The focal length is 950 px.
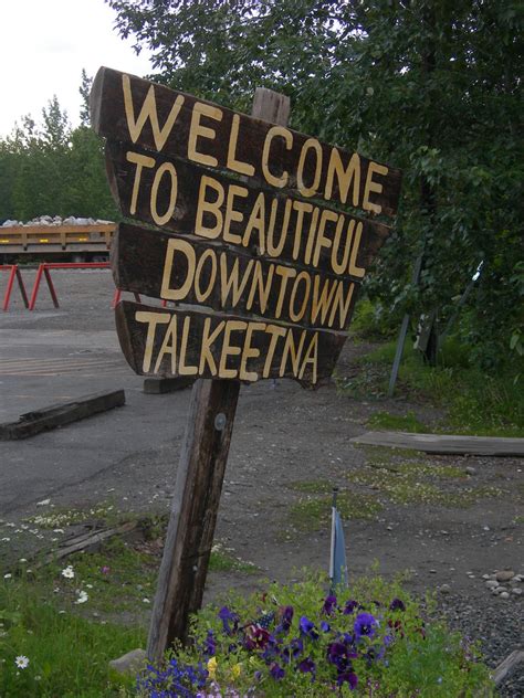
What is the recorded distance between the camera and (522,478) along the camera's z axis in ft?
28.5

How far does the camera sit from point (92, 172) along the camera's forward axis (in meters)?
65.1

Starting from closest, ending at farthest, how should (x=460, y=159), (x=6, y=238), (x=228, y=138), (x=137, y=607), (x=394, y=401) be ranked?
(x=228, y=138), (x=137, y=607), (x=460, y=159), (x=394, y=401), (x=6, y=238)

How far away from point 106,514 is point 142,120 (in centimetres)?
403

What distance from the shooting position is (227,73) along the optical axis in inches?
533

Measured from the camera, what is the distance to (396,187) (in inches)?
176

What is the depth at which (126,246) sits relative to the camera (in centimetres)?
327

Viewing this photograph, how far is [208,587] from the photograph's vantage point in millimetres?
5527

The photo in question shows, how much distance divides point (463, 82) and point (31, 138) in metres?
70.1

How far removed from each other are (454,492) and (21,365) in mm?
9261

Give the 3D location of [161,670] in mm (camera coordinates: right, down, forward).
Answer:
(-351, 1131, 3332)

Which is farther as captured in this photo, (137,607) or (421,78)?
(421,78)

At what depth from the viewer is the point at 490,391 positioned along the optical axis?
11430mm

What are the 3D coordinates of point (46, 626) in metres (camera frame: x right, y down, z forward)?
(-0.96, 1.24, 4.23)

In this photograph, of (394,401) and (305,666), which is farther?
(394,401)

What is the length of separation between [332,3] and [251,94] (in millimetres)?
1803

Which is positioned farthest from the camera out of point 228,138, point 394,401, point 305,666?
point 394,401

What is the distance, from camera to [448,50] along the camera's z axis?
10.4m

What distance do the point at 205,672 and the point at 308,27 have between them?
10016 millimetres

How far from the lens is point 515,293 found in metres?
9.75

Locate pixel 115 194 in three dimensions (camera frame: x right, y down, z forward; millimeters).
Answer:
(-496, -522, 3213)

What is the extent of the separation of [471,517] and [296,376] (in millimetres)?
3827

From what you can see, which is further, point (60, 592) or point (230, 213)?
point (60, 592)
